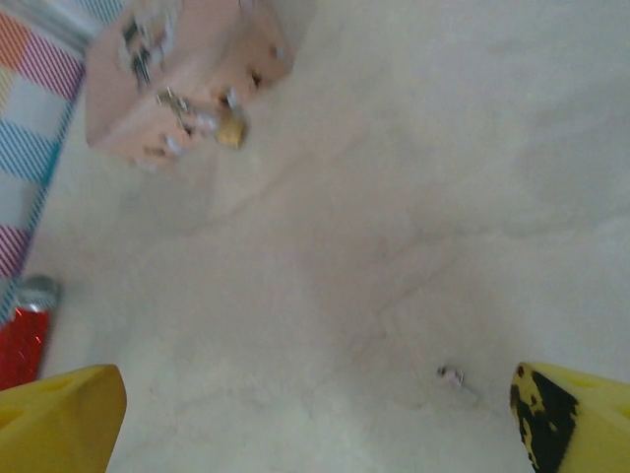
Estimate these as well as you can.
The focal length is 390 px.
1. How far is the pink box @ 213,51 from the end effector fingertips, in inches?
The gap is 14.5 in.
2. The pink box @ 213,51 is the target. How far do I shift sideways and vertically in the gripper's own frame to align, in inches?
Move the gripper 3.9 in left and 2.7 in up.
